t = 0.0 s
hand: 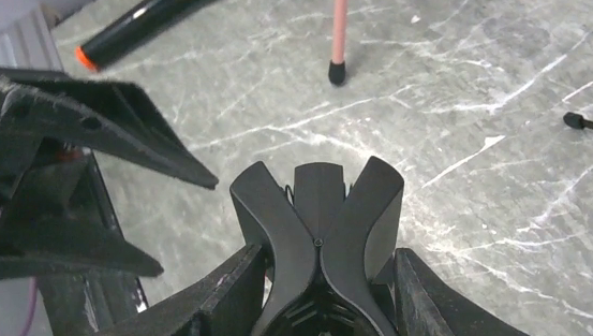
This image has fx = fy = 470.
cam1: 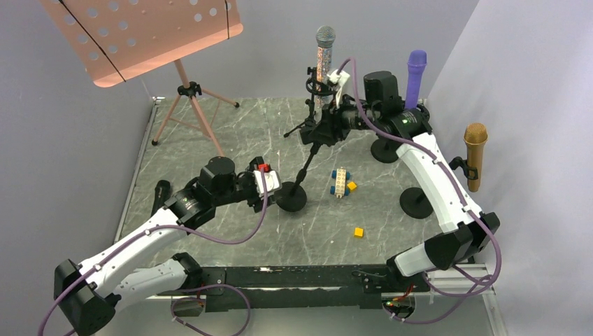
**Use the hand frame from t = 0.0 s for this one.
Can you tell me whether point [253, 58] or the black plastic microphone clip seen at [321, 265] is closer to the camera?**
the black plastic microphone clip seen at [321, 265]

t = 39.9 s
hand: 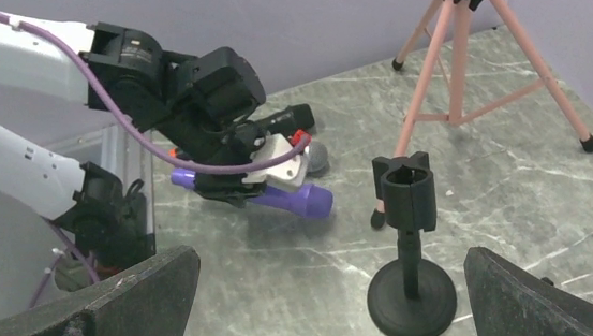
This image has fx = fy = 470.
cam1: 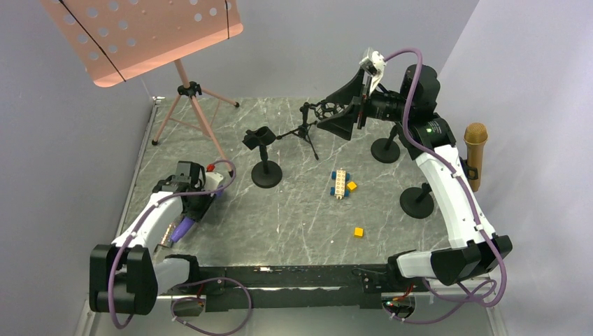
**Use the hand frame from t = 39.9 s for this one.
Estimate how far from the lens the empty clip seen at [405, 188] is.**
around 0.358 metres

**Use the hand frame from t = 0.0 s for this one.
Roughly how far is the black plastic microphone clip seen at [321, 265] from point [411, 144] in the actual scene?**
around 0.401 metres

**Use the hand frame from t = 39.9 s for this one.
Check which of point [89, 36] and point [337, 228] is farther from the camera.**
point [337, 228]

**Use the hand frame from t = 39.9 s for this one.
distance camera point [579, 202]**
around 0.597 metres

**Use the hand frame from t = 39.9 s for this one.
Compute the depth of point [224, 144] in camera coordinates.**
around 0.553 metres

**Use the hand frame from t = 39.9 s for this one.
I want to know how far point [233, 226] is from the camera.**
around 0.699 metres

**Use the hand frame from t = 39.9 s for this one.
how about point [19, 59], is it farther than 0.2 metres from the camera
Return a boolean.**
true

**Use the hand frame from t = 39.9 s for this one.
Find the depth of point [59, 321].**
around 0.088 metres

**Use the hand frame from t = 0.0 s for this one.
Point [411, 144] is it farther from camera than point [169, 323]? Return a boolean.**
true

